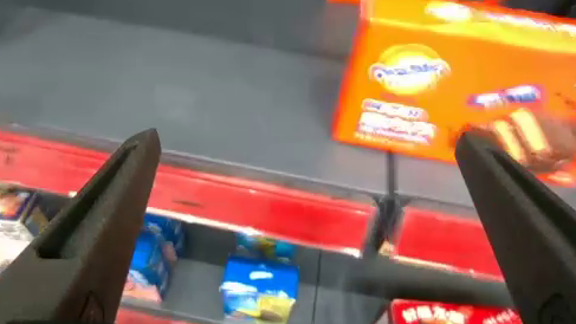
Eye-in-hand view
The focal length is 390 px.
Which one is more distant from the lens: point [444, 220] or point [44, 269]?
Point [444, 220]

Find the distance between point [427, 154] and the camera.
0.279 m

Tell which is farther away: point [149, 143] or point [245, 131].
Point [245, 131]

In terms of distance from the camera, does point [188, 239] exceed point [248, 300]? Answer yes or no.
Yes

